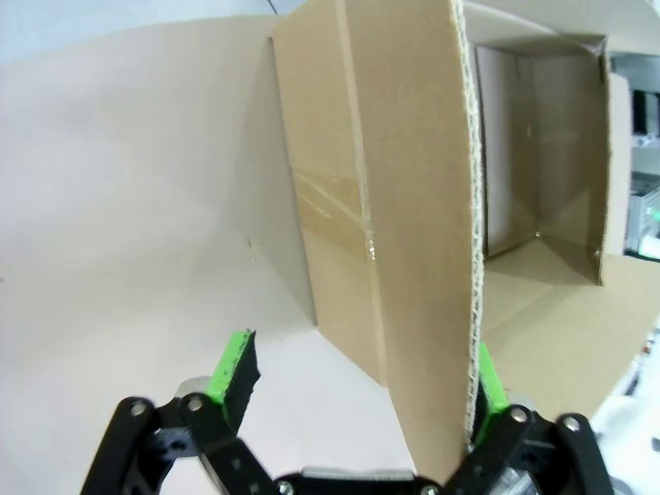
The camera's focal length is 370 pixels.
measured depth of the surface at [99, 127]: 20.8 centimeters
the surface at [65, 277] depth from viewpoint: 21.8 centimeters
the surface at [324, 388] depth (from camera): 35.1 centimeters
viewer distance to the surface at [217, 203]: 26.3 centimeters
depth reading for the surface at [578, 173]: 37.0 centimeters
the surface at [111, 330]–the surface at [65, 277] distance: 5.3 centimeters
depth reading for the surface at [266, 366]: 31.4 centimeters
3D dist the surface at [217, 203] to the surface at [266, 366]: 14.7 centimeters
